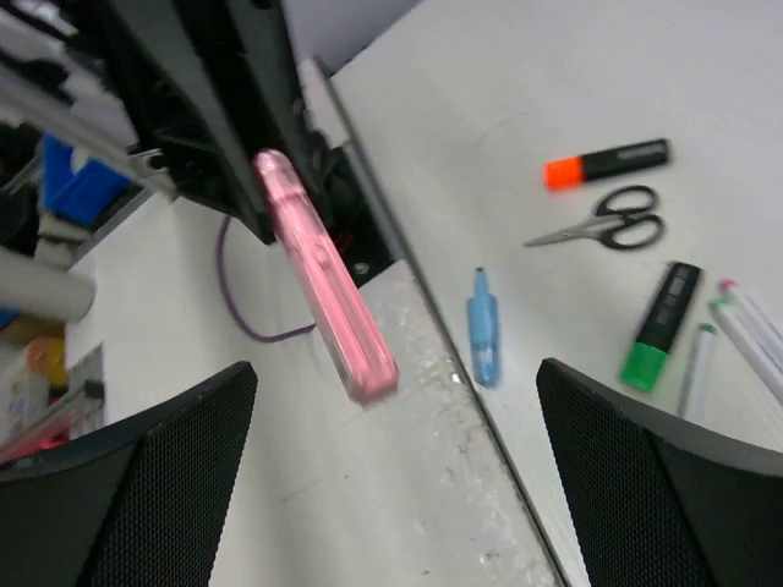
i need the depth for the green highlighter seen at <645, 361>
The estimated depth of the green highlighter seen at <645, 361> from the camera is 0.36 metres.
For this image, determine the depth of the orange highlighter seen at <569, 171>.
The orange highlighter seen at <569, 171> lies at roughly 0.44 metres from the camera.
